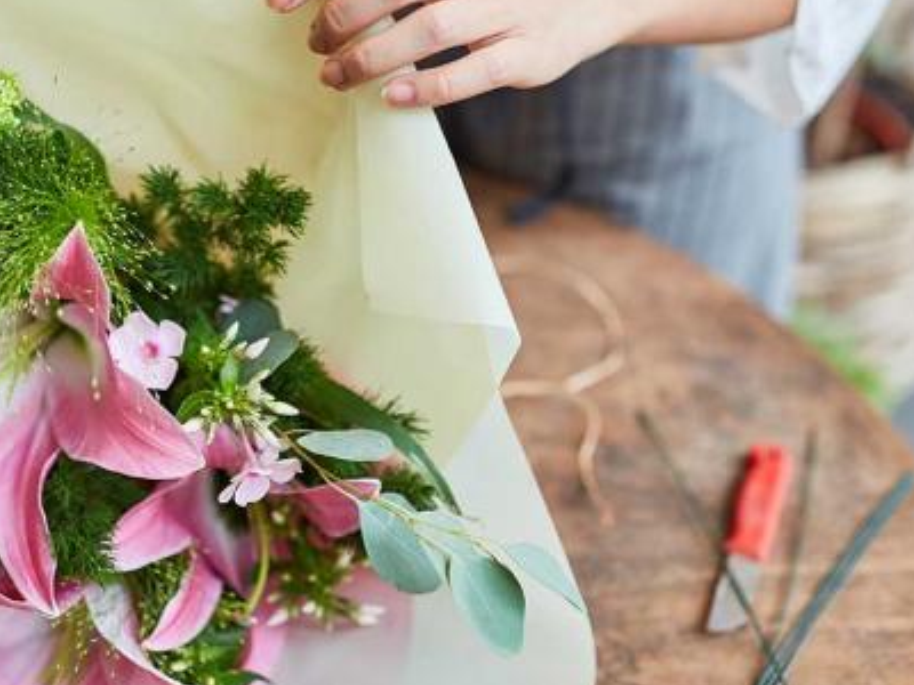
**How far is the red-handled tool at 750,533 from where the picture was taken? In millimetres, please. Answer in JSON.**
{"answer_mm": 1326}

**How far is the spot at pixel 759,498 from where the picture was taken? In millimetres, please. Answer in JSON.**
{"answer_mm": 1354}

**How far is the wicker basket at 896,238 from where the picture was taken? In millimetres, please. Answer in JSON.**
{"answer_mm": 2345}

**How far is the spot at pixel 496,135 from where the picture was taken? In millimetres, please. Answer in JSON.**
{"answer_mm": 1710}

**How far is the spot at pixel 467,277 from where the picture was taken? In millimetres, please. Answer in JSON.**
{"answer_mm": 1119}

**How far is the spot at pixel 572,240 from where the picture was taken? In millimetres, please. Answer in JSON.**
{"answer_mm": 1587}

